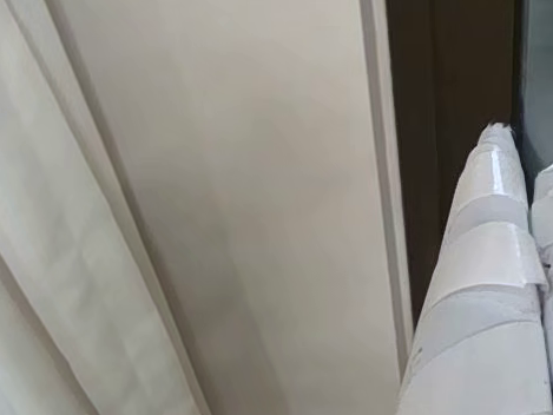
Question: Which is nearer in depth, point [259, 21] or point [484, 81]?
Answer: Point [259, 21] is nearer.

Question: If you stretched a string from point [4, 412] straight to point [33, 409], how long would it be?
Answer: roughly 0.017 m

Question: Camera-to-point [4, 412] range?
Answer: It's roughly 0.530 m from the lens.

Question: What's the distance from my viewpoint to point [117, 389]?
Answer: It's 0.560 m away.

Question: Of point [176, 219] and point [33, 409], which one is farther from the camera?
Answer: Point [176, 219] is further.

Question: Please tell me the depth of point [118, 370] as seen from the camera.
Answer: It's 0.552 m away.

